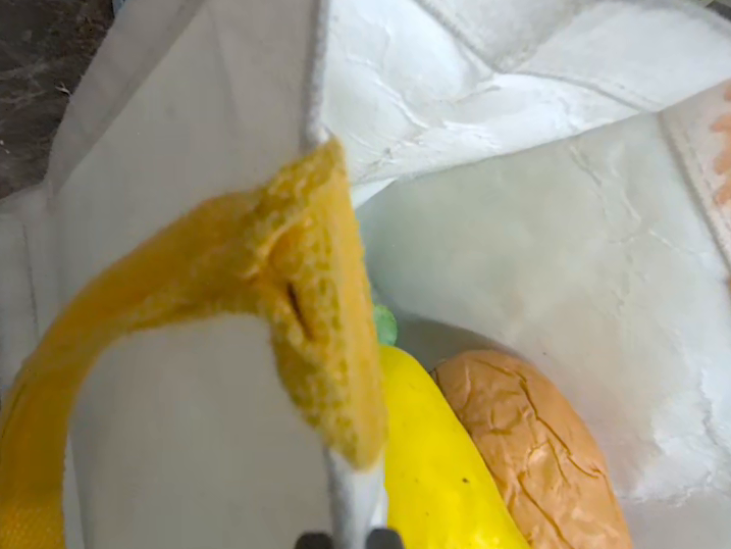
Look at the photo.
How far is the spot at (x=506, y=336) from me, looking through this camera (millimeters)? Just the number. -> 265
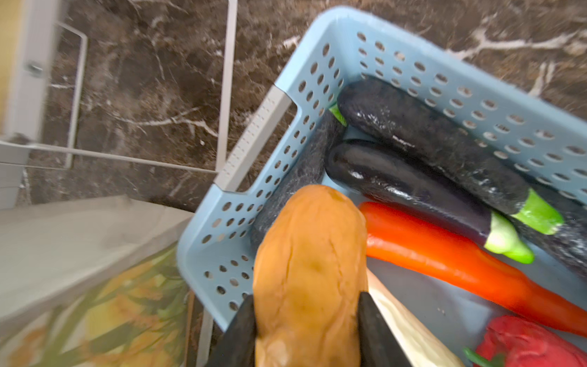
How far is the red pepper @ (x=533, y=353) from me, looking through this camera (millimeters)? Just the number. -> 124
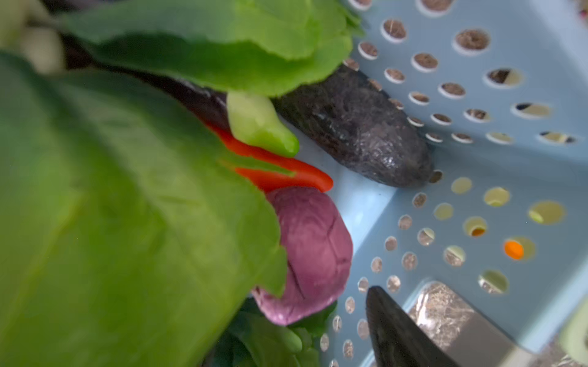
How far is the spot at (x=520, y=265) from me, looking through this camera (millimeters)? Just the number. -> 73
